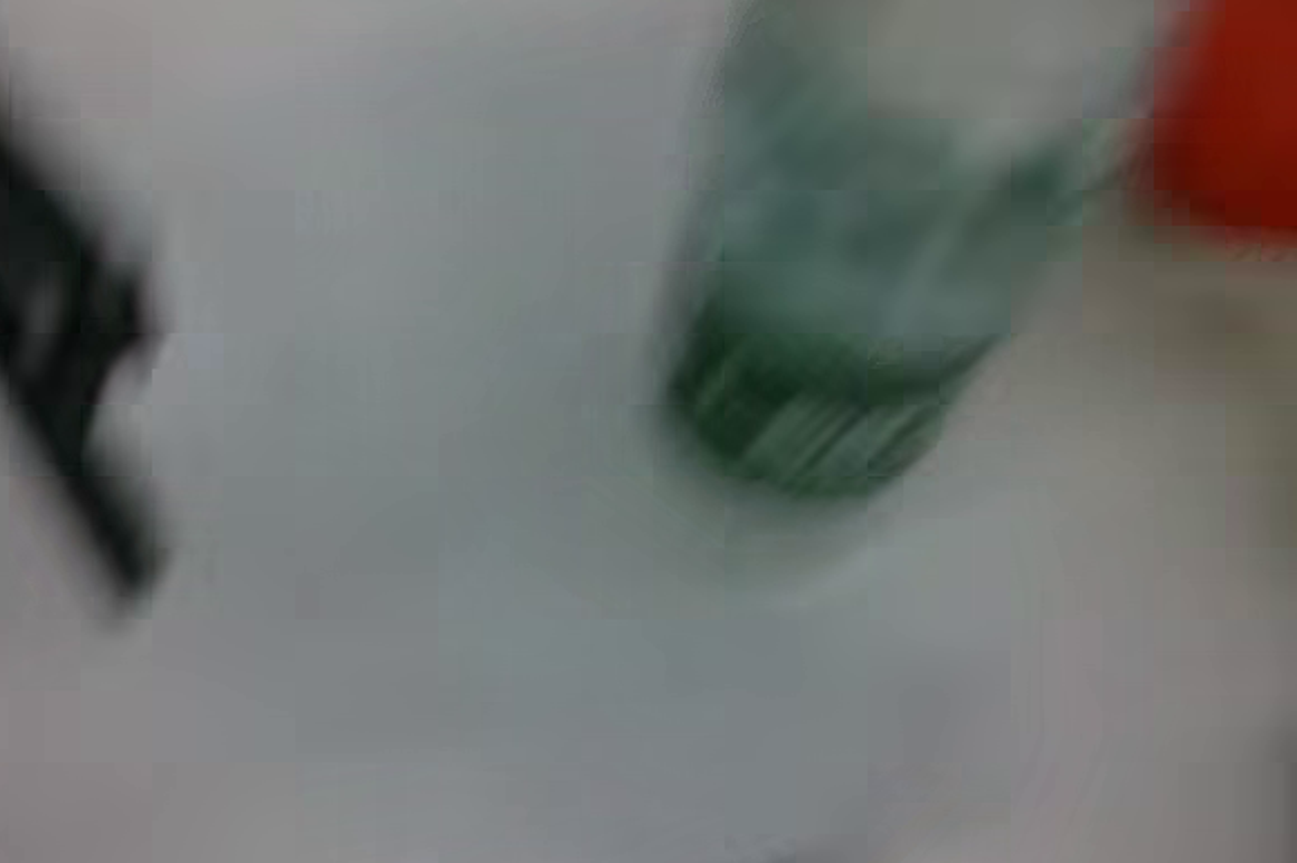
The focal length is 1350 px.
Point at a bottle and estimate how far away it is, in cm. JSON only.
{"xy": [931, 61], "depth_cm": 16.7}
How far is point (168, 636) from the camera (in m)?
0.258
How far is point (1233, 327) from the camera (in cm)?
30.0
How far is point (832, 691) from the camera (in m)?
0.262
